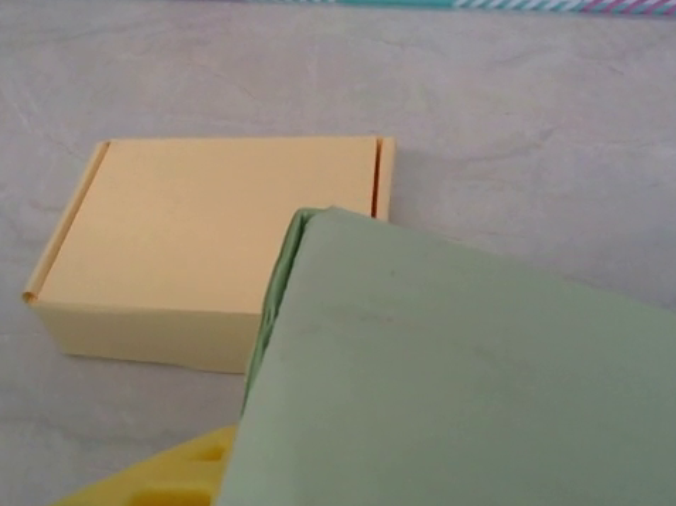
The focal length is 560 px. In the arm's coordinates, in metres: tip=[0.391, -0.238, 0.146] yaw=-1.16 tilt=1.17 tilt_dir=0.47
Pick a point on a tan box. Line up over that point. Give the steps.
Tan box: pixel (155, 268)
Going straight down, the gripper lands: below the picture
Error right in the picture ≈ -0.055 m
Error up in the picture ≈ 0.114 m
Picture right, in the arm's axes = (cos(yaw), sin(yaw)) = (cos(-1.16), sin(-1.16)) = (0.399, -0.917)
Picture up, in the arm's axes = (-sin(yaw), cos(yaw)) = (0.917, 0.399)
Move = error right × picture right + error up × picture up = -0.055 × (0.399, -0.917) + 0.114 × (0.917, 0.399) = (0.083, 0.096) m
Target = tip + move = (0.391, -0.238) + (0.083, 0.096) = (0.474, -0.142) m
Distance to move = √(0.083² + 0.096²) = 0.127 m
Lined up before the move (within 0.02 m)? 0.127 ≥ 0.02, so no
